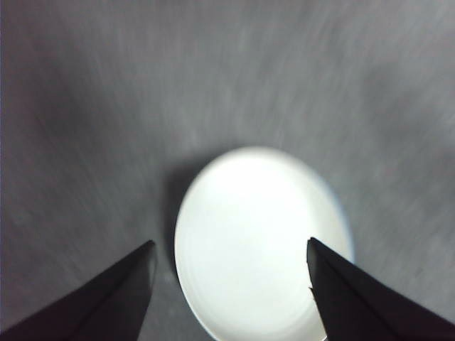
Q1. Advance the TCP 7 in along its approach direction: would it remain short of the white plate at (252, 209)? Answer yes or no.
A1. yes

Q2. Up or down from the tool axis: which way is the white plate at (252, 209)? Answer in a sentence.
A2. For pointing at the white plate at (252, 209), the required vertical shift in gripper coordinates is down.

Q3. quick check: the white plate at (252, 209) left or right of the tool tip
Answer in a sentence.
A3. To center on the white plate at (252, 209), the arm must translate right.

